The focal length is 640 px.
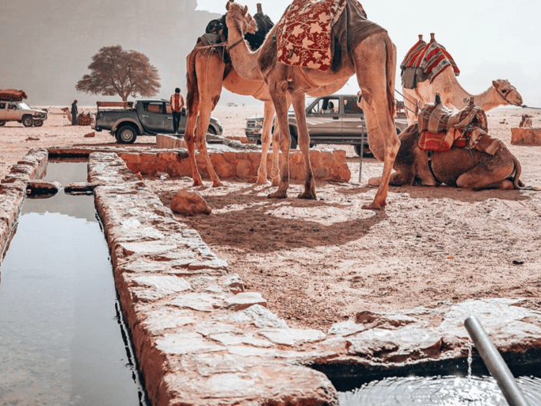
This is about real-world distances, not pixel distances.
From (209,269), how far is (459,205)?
5.06m

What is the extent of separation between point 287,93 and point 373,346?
6.50m

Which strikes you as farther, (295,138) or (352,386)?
(295,138)

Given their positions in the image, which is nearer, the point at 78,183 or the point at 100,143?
the point at 78,183

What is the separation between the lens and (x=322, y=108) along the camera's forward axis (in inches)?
664

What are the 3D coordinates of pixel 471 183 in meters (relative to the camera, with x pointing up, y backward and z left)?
(0.29, -9.60, -3.01)

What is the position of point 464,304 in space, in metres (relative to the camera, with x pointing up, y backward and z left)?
(-0.57, -3.59, -1.09)

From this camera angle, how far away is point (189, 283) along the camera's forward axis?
3.79 meters

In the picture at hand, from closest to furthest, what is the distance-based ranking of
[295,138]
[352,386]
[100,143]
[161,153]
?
[352,386] < [161,153] < [295,138] < [100,143]

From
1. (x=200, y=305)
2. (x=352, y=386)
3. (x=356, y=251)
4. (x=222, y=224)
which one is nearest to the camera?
(x=352, y=386)

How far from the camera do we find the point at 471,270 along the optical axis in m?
5.05

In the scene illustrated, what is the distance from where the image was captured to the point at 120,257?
14.6ft

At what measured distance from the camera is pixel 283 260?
5.37 m

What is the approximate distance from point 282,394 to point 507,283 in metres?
2.83

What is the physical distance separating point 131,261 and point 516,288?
2666 millimetres

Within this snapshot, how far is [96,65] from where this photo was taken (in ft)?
199

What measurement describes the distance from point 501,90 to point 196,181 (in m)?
5.83

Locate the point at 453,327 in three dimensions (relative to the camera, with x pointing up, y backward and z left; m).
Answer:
(-0.62, -3.20, -0.91)

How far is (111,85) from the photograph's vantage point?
60.6m

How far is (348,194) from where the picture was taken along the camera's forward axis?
9.56 metres

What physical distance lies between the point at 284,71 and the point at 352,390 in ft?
20.6

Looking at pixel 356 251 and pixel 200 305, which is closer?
pixel 200 305

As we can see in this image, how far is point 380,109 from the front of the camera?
296 inches
